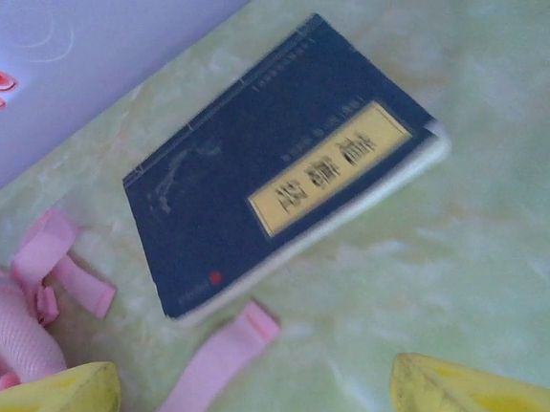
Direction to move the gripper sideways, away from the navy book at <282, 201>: left.
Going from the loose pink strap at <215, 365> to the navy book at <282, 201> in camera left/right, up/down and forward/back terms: 2 inches to the right, 4 inches up and 0 inches back.
